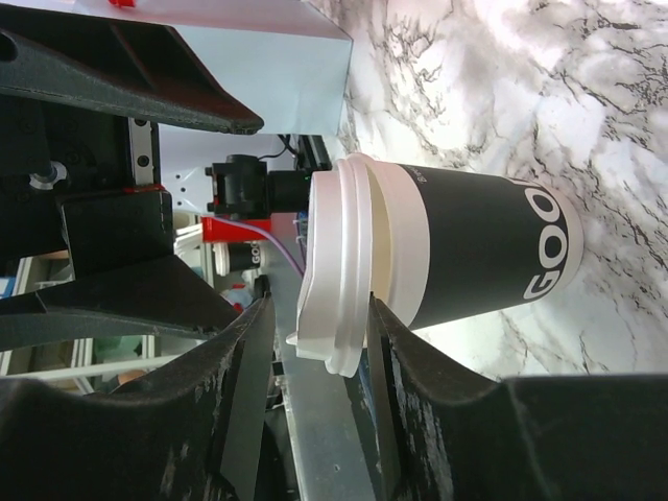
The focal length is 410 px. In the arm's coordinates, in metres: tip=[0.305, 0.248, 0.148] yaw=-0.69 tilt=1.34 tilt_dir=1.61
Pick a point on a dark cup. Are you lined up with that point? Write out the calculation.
Dark cup: pixel (470, 245)
Going straight down, the gripper lands at: (420, 298)
Offset right in the picture ~ 0.003 m
Offset up in the picture ~ 0.021 m
Picture right, in the arm's axes = (cos(yaw), sin(yaw)) = (cos(-0.69), sin(-0.69)) = (0.771, -0.637)
Picture up, in the arm's axes = (-sin(yaw), cos(yaw)) = (0.637, 0.771)
Move = offset right * picture right + offset up * picture up = 0.003 * (0.771, -0.637) + 0.021 * (0.637, 0.771) = (0.016, 0.014) m
New position = tip + move = (0.305, 0.248) + (0.016, 0.014) = (0.321, 0.262) m
Length of the move = sqrt(0.016**2 + 0.014**2) = 0.021 m
Lined up (within 0.02 m)? 0.021 >= 0.02, so no
